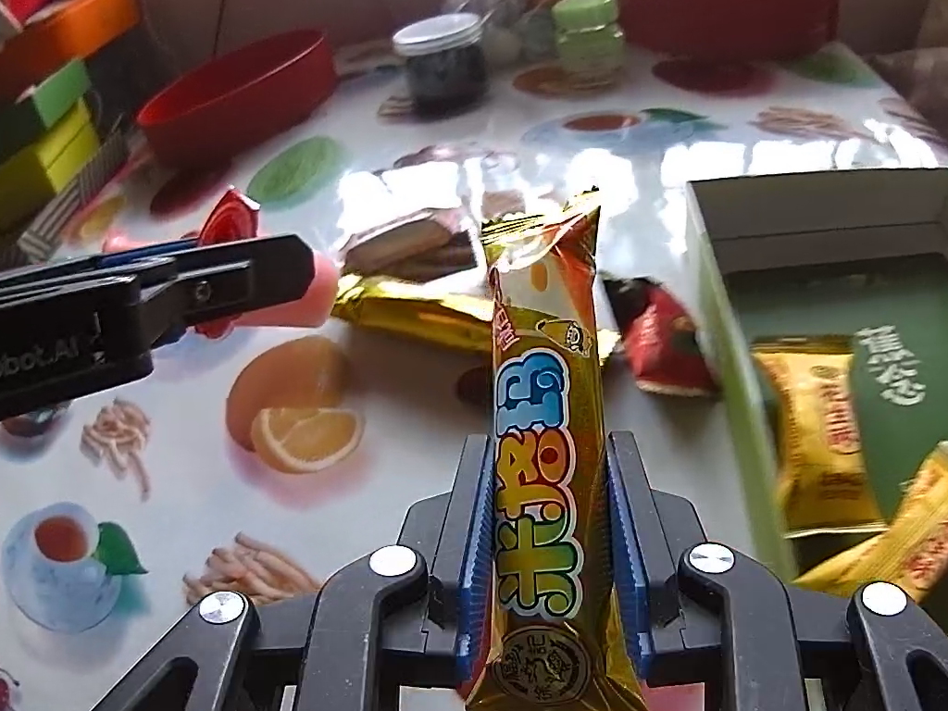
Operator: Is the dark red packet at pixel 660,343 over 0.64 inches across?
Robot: yes
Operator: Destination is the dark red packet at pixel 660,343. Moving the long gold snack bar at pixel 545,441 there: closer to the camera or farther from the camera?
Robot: farther
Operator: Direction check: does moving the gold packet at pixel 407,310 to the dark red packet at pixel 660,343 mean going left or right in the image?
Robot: right
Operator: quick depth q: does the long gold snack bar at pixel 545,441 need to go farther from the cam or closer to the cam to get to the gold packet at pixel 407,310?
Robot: farther
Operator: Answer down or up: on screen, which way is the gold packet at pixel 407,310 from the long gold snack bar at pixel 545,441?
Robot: up
